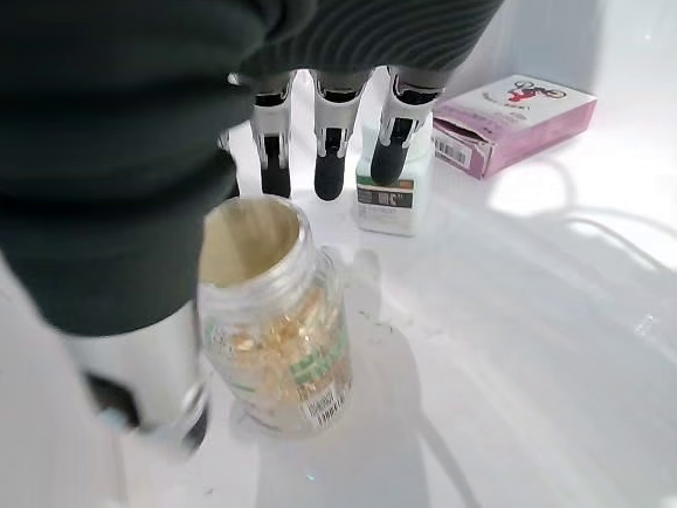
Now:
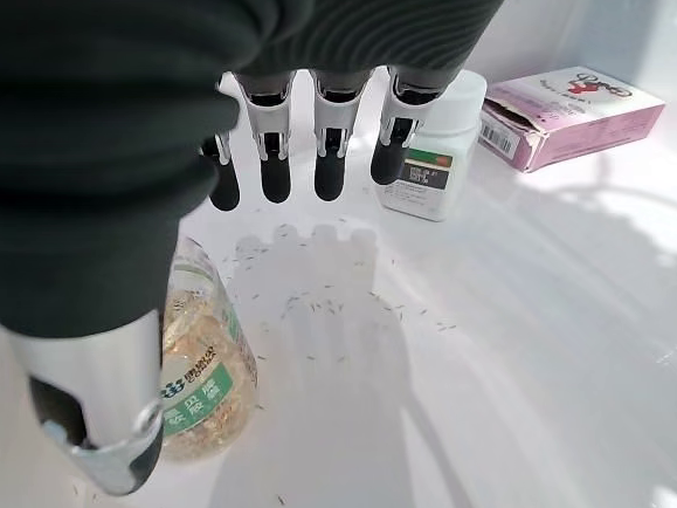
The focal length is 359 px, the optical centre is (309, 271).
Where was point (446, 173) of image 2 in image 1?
[410, 195]
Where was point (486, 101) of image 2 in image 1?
[437, 121]
